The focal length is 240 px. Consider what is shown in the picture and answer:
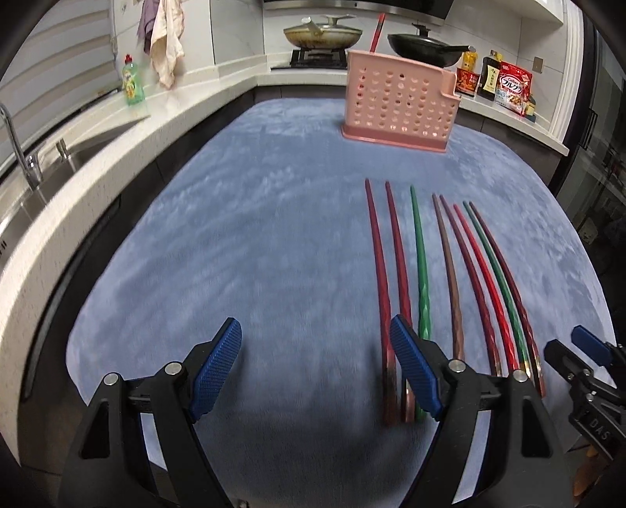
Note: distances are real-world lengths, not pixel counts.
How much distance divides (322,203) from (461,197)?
181mm

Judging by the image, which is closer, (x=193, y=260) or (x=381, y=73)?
(x=193, y=260)

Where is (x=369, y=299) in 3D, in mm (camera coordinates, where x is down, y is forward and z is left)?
(33, 169, -41)

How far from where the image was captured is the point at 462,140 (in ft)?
1.312

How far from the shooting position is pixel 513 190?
0.950 feet

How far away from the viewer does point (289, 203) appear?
0.235 meters

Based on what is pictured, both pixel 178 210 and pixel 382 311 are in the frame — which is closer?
pixel 382 311

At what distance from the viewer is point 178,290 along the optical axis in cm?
17.0

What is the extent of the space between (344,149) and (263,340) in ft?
0.903

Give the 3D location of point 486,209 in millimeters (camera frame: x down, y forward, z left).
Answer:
(-56, 247, -222)

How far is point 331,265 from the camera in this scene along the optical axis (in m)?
0.188

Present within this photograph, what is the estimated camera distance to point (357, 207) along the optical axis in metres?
0.234

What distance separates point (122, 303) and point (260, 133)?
327 mm

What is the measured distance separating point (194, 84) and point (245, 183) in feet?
2.233

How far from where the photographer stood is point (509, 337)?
13.8cm

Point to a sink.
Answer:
[57,177]

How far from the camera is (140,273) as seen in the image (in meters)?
0.178

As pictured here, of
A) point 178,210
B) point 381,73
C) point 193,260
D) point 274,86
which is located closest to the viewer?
point 193,260
